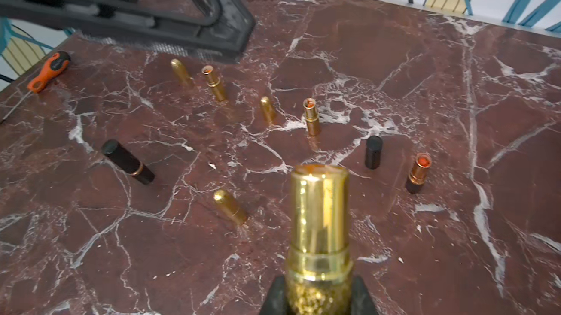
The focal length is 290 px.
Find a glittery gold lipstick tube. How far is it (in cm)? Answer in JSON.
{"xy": [318, 268], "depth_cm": 7.5}
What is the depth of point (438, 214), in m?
0.340
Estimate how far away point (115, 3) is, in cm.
9.2
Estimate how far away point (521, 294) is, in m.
0.290
